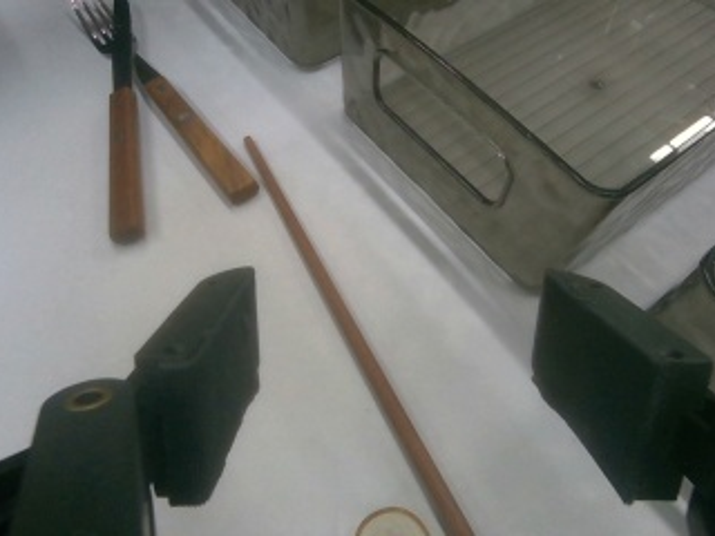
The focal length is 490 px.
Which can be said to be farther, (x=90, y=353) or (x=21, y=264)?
(x=21, y=264)

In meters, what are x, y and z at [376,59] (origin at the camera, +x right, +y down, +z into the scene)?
(0.008, -0.092, 0.214)

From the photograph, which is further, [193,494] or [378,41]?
[378,41]

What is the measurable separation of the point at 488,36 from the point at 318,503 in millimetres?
277

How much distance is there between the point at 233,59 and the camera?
29.7 centimetres

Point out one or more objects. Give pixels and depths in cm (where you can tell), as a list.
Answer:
- fork [97,23]
- knife [197,135]: 25.3 cm

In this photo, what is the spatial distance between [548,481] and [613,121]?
0.194 meters

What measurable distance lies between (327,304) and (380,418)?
2.16 inches

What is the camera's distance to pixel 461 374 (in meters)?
0.202

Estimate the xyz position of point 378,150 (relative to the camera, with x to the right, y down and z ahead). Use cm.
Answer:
(1.1, -6.3, 26.0)

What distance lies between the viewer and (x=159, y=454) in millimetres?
68

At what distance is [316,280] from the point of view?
0.733ft

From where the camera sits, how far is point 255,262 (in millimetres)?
228

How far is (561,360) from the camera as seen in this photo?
0.295 ft

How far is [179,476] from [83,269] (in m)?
0.191

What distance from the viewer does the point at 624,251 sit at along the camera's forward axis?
0.753 feet

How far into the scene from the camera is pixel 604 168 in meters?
0.252

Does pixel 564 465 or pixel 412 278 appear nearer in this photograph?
pixel 564 465
